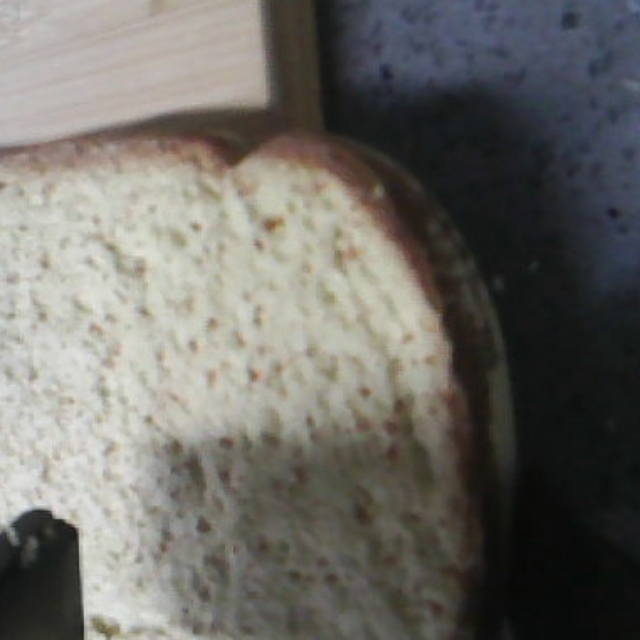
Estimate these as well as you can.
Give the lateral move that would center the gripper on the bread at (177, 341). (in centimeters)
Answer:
left 1.8
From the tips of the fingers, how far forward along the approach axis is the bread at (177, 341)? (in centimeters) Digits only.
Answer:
2.3
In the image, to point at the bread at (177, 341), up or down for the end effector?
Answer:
up
